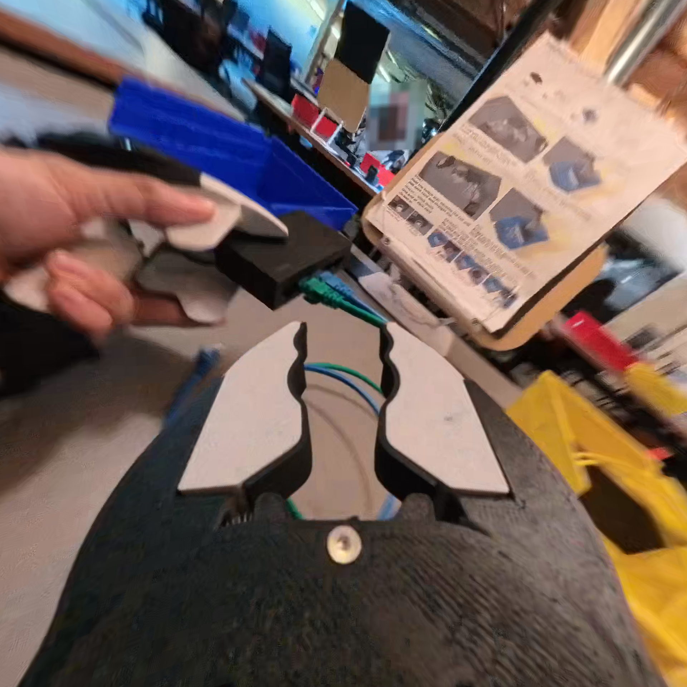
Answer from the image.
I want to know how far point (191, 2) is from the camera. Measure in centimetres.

230.9 cm

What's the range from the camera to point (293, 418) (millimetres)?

79 mm

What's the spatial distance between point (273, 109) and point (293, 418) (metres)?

2.249 m

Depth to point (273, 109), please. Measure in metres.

1.754 m

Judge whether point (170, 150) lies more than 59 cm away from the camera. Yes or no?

no

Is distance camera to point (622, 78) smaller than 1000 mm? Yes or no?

no

